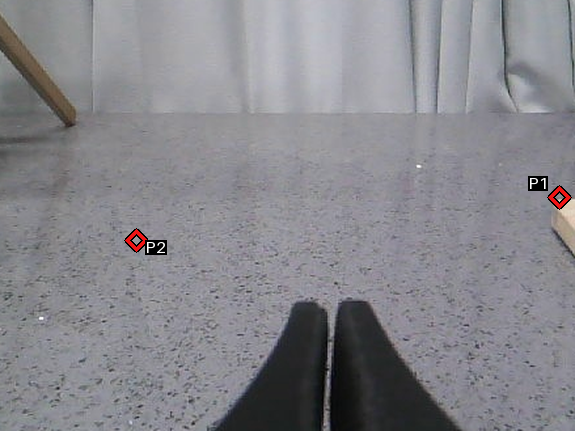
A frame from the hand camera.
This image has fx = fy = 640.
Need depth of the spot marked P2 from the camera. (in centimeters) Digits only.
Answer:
43.2
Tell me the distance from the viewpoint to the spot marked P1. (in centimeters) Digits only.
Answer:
47.9
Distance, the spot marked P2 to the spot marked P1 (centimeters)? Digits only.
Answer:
30.9
